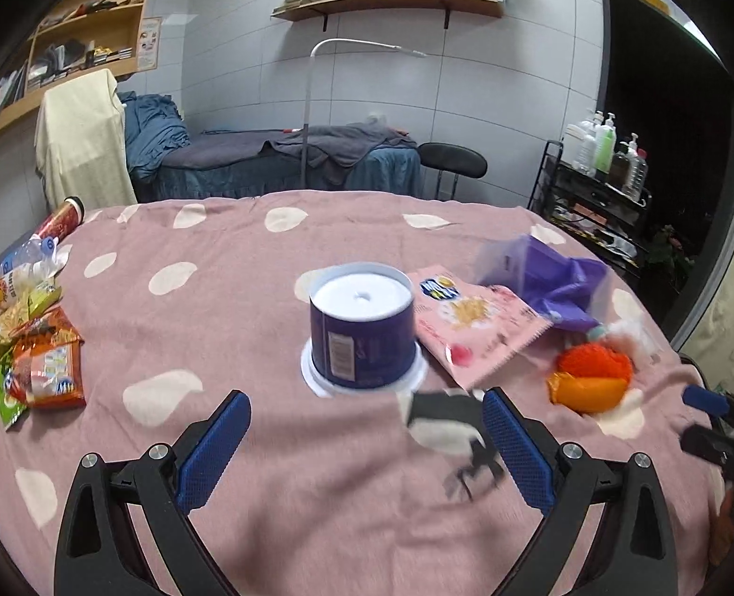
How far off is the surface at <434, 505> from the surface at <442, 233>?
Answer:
314 mm
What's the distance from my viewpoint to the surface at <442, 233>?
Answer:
360 mm
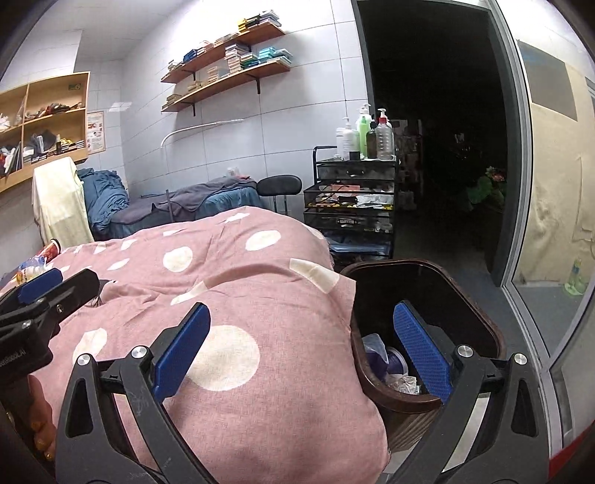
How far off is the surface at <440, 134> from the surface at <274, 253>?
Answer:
3087 mm
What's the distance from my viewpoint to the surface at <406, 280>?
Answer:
430 mm
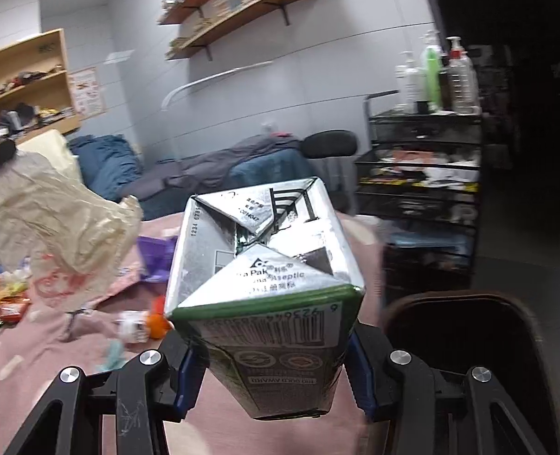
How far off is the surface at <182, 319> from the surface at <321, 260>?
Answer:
38 mm
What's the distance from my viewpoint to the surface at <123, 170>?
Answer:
1976 mm
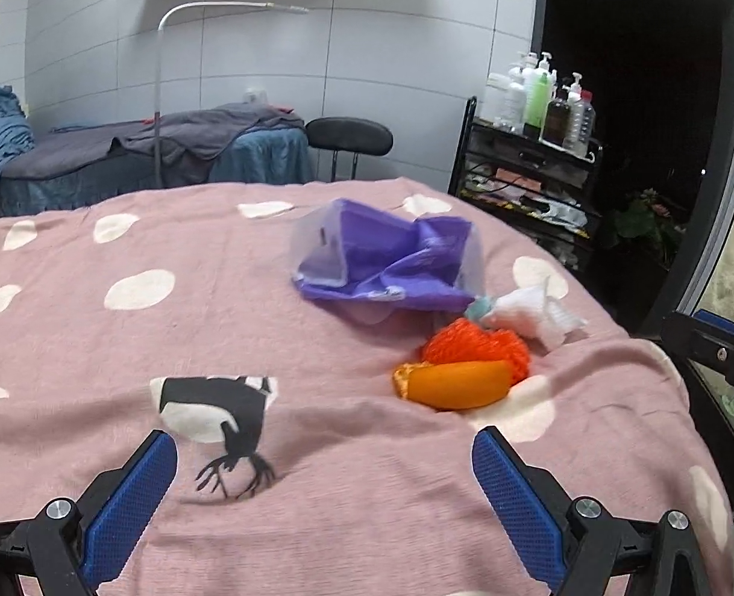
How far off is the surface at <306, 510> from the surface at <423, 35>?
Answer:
1438 mm
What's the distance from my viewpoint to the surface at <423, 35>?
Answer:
1090 mm
